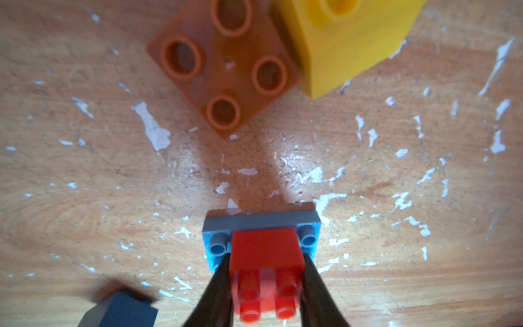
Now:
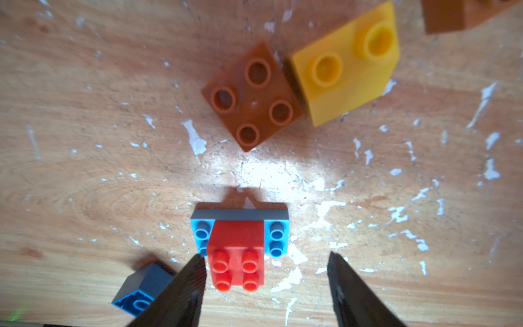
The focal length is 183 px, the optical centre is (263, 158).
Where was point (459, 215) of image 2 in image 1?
[463, 195]
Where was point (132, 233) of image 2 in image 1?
[84, 260]
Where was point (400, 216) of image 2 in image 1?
[404, 202]
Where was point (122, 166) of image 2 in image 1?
[53, 174]
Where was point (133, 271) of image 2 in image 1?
[94, 304]
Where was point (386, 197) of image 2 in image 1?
[390, 182]
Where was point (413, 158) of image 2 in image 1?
[420, 135]
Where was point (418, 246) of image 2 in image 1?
[421, 232]
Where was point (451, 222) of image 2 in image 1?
[454, 203]
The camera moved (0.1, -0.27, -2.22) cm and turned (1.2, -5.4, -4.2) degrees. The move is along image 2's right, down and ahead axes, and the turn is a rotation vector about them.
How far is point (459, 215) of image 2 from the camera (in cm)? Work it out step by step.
Match in image 1: (463, 195)
Lens distortion: small
Without the rotation = (463, 195) rotated by (-1.2, 5.4, 4.2) degrees = (503, 221)
Shift in x = 503 - 459 = 44 px
Pixels from centre = 503 - 263 = 240 px
Depth = (focal length * move right - pixels from centre * move ahead) / shift = (183 * 0.1 - 240 * (-2.22)) / 44 = (18.3 - (-532.8)) / 44 = 551.1 / 44 = 12.5 cm
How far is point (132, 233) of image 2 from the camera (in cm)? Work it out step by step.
Match in image 1: (84, 260)
Lens distortion: small, but non-square pixels can throw off triangulation
Depth by eye ~ 13.5 cm
